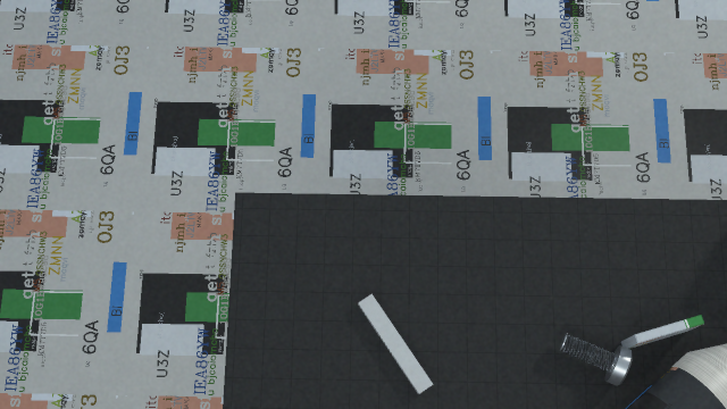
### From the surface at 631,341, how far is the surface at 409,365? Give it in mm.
173 millimeters

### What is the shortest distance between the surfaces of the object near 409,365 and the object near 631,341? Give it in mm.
156 millimeters

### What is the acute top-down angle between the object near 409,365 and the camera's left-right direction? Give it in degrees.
56 deg

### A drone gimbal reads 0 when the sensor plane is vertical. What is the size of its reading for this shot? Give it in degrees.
74 deg

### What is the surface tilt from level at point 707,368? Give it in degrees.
33 deg

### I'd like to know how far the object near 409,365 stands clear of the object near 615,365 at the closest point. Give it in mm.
103 millimeters

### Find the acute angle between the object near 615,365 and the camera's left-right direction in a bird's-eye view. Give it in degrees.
24 deg

